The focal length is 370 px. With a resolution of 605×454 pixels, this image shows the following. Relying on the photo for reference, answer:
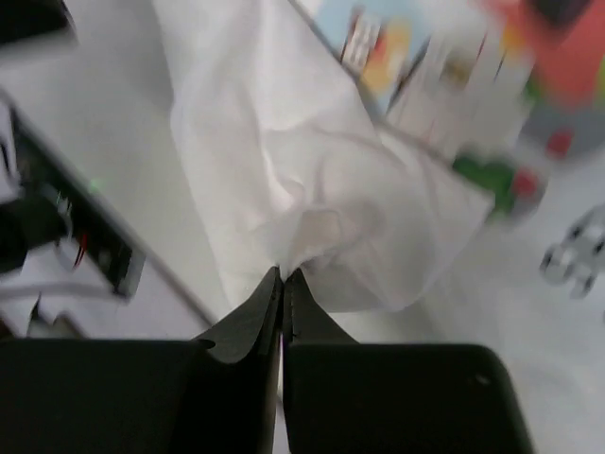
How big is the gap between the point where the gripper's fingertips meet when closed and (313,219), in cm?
3.0

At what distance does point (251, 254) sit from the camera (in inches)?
6.46

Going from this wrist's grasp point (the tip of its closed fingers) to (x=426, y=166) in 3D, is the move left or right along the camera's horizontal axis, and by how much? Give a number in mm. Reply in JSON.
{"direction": "right", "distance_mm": 65}

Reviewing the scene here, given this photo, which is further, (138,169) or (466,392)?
(138,169)

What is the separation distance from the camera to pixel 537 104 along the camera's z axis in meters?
0.15

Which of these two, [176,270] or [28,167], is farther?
[28,167]

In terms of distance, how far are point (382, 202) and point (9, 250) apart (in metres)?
0.37

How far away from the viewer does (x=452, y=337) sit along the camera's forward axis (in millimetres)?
214

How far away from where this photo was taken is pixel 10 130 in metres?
0.43

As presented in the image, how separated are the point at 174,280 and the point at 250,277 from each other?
0.23 metres

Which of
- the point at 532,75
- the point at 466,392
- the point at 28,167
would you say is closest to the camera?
the point at 466,392

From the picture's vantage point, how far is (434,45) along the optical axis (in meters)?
0.16

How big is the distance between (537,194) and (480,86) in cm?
5.3

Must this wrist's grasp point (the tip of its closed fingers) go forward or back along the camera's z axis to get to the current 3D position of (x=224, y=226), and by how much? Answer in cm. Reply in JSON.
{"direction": "forward", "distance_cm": 2.6}

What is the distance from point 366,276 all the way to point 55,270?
0.53m

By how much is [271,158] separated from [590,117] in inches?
5.28

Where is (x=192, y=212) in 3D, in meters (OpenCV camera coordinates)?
(-0.090, -0.017, 0.303)

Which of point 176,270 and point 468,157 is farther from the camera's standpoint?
point 176,270

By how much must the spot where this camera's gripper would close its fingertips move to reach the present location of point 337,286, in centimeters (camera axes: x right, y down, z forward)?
(2.2, 0.7, 1.5)

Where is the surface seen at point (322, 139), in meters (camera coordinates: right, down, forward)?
(0.010, -0.046, 0.181)

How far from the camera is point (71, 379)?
0.03 m

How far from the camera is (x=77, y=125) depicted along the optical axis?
347mm

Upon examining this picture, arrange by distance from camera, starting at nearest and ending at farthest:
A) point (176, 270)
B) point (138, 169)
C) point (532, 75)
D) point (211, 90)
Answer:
point (532, 75)
point (211, 90)
point (138, 169)
point (176, 270)

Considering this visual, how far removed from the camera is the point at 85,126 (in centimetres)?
34.1

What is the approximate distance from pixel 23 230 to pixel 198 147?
0.984 feet

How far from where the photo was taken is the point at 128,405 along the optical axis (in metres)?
0.03

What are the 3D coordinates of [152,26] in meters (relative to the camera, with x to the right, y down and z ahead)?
(-0.100, -0.138, 0.245)
